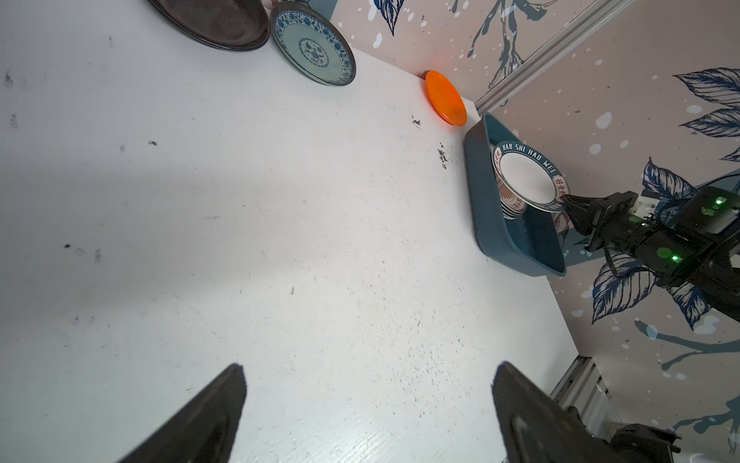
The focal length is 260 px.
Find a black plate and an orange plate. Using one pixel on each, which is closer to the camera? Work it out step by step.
Black plate: at (229, 24), depth ≈ 35.0 cm
Orange plate: at (443, 93), depth ≈ 67.5 cm
Depths: 35.0 < 67.5
Closer to the camera: black plate
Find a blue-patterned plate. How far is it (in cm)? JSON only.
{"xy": [312, 42], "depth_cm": 44.3}
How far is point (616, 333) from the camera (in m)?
0.62
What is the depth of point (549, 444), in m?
0.07
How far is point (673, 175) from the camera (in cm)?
53.5
